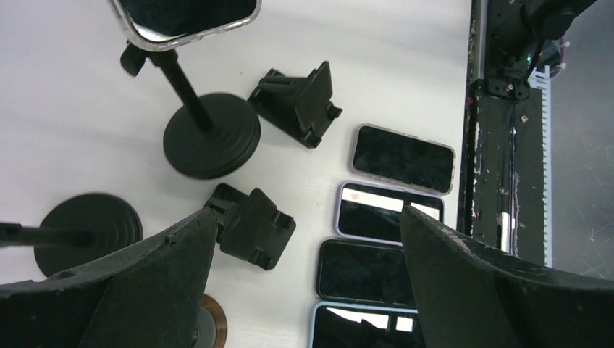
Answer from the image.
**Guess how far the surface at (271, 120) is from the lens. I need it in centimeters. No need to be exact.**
43

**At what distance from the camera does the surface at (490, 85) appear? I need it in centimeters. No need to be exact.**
49

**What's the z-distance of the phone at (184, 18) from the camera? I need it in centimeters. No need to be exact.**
16

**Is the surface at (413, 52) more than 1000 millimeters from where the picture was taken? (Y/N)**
N.

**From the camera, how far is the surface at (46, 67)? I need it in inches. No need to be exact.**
16

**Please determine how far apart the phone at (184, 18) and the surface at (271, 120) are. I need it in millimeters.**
270

